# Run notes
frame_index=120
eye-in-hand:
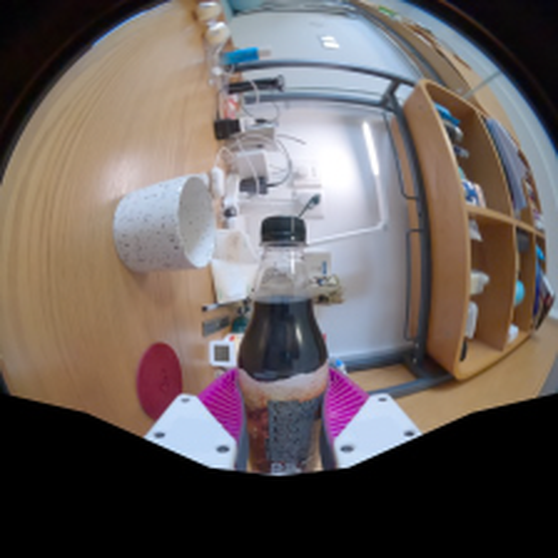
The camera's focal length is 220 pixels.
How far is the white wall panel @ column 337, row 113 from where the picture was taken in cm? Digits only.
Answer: 56.0
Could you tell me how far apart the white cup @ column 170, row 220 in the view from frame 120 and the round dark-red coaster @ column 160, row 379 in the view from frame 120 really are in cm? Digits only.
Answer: 16.3
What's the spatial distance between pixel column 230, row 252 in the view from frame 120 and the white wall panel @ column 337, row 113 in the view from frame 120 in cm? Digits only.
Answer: 61.4
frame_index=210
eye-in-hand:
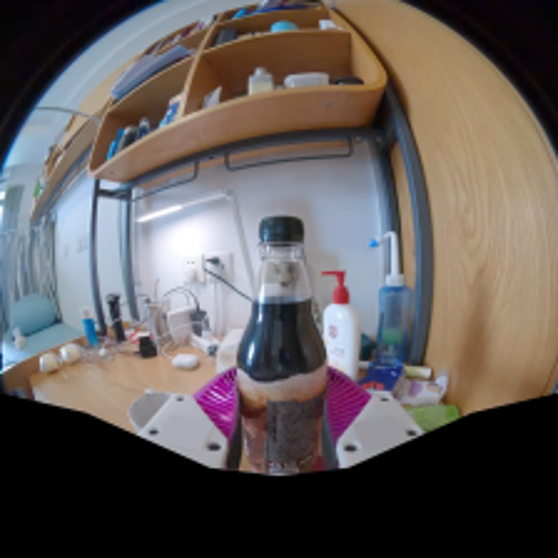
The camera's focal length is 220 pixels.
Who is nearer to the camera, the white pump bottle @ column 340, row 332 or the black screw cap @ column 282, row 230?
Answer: black screw cap
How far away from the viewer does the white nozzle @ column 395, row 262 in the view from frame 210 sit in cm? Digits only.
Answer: 36.7
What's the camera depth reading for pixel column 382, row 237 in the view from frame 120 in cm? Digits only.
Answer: 59.9
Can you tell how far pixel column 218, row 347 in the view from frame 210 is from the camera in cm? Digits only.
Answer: 47.9
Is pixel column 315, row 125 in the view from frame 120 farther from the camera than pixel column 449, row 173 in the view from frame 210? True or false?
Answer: True.
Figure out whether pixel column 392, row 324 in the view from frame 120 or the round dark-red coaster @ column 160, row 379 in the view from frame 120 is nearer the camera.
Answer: round dark-red coaster @ column 160, row 379 in the view from frame 120
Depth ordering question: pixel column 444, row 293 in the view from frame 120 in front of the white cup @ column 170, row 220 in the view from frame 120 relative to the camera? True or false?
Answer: False.
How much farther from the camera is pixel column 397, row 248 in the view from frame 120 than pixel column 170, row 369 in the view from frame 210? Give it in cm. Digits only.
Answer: 18.7
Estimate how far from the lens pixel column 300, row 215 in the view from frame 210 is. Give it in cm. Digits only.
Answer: 56.8
